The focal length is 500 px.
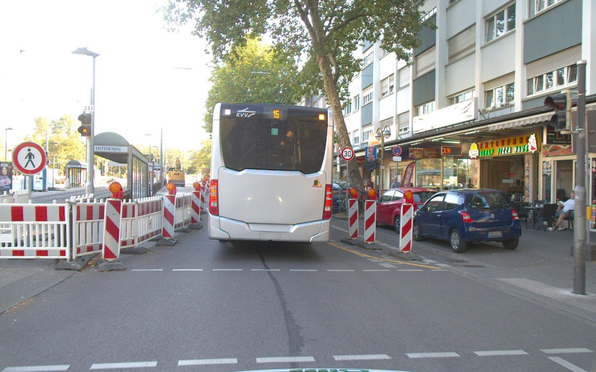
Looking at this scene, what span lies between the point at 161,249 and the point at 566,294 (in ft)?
26.9

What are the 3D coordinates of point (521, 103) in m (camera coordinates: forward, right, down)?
(18.95, 8.26, -2.87)

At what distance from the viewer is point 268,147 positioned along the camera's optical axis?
31.9 ft

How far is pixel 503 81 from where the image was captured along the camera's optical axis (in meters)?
21.1

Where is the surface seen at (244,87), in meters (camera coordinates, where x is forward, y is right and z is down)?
(57.35, -6.66, -10.46)

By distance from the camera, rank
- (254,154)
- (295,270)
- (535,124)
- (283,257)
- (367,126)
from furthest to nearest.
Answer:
(367,126)
(535,124)
(283,257)
(254,154)
(295,270)

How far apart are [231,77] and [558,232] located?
1798 inches

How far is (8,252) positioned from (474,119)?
16.1m

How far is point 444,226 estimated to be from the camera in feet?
42.5

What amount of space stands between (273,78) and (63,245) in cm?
4666

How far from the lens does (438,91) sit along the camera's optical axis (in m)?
26.0

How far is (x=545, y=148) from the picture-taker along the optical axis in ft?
58.8

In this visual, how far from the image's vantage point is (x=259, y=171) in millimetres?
9713

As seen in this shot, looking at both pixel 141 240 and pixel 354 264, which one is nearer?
pixel 354 264

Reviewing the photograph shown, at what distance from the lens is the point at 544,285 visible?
807 cm

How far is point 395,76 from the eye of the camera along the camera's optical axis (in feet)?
109

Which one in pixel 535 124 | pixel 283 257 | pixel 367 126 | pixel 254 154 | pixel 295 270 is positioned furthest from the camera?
pixel 367 126

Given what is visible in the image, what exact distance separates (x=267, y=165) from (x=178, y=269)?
8.15 feet

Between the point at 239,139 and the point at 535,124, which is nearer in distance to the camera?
the point at 239,139

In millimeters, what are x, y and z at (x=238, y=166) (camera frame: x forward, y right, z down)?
(9662, -1239, -312)

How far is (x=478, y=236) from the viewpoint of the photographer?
11.9 meters

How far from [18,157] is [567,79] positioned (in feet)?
53.4
